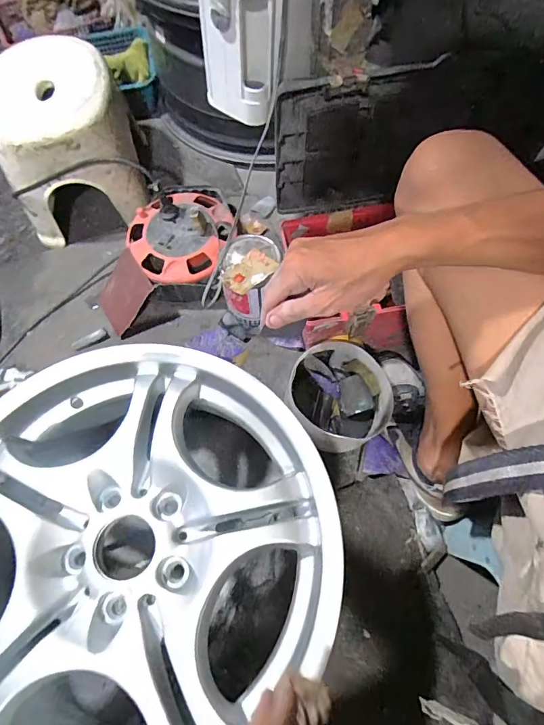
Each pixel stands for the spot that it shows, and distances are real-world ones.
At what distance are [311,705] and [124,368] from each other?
1.303ft

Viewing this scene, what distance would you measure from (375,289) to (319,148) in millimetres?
324

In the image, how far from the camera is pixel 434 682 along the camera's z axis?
1.848 feet

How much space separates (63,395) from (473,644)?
646 millimetres

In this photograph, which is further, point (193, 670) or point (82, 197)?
point (82, 197)

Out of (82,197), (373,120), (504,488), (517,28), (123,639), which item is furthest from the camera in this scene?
(517,28)

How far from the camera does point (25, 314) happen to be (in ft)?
2.509

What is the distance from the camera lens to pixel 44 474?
47.0 cm

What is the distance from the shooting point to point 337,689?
562 mm

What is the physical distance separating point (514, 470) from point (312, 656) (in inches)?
9.99

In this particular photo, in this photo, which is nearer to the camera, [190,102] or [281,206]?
[281,206]

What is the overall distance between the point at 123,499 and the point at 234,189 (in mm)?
687

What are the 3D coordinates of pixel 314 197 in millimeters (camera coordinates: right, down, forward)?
(67, -260, 654)

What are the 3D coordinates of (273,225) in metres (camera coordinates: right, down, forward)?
(0.002, -0.280, 0.848)

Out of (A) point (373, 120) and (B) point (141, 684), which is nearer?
(B) point (141, 684)

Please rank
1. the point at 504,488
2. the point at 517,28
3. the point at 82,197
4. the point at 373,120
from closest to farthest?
the point at 504,488 → the point at 373,120 → the point at 82,197 → the point at 517,28

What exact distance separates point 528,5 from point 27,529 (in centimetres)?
124.8

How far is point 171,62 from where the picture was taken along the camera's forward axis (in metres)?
0.774

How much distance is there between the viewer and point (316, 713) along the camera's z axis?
1.068 ft

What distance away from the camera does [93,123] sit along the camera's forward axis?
0.658 m

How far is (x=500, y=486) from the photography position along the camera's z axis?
1.256 feet

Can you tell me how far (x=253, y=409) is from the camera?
513mm

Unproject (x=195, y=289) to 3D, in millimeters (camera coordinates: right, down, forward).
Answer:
(-136, -130, 736)
